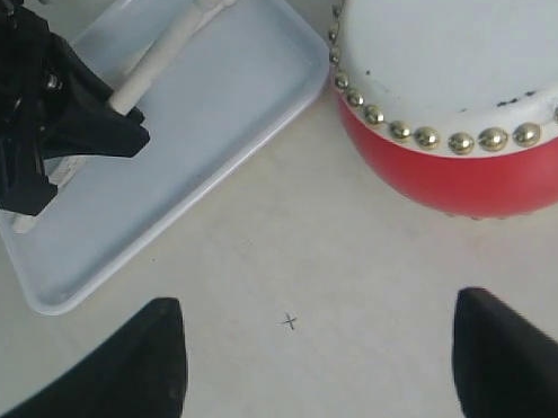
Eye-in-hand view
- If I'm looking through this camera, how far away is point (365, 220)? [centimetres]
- around 31.1 centimetres
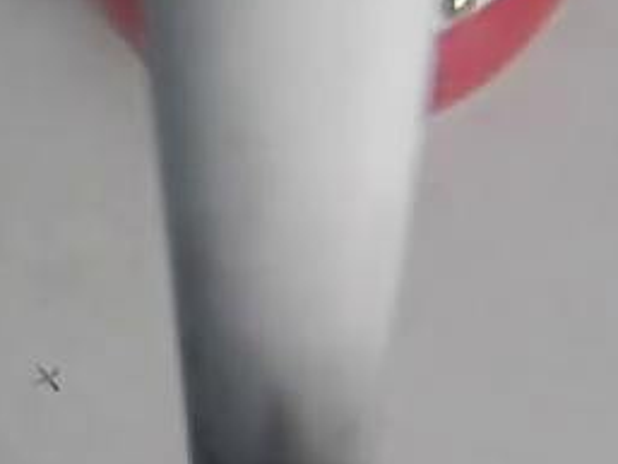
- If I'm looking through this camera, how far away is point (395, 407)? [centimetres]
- around 34.7 centimetres
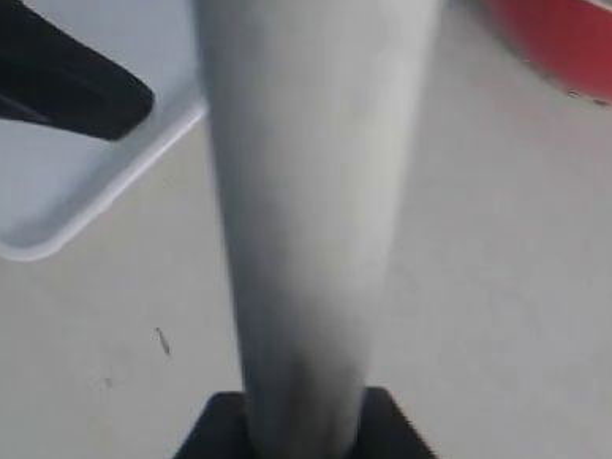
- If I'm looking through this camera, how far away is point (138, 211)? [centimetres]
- around 35.8 centimetres
